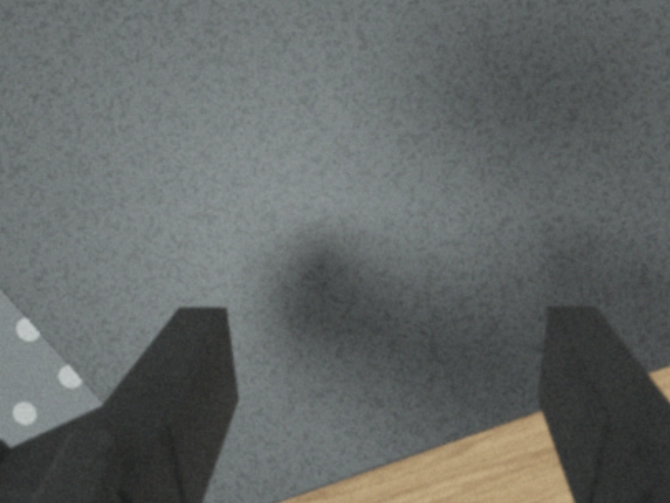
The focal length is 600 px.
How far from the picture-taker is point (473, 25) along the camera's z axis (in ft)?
0.498

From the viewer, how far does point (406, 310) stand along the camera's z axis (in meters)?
0.163

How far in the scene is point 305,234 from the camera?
0.163 metres

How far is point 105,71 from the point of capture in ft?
0.533

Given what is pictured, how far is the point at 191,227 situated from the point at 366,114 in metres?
0.056

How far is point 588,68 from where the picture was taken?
150 mm

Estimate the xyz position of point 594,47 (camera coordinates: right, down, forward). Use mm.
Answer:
(68, -53, 149)

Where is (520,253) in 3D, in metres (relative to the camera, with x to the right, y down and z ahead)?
(0.050, 0.001, 0.158)

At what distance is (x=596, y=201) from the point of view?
0.507 feet

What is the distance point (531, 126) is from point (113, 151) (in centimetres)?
11.1

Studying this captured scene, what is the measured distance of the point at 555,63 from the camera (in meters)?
0.151

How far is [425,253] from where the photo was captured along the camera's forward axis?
0.161 m

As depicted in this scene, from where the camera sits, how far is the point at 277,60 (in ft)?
0.517

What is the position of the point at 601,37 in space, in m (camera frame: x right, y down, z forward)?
(0.069, -0.056, 0.149)

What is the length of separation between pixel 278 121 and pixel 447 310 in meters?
0.068
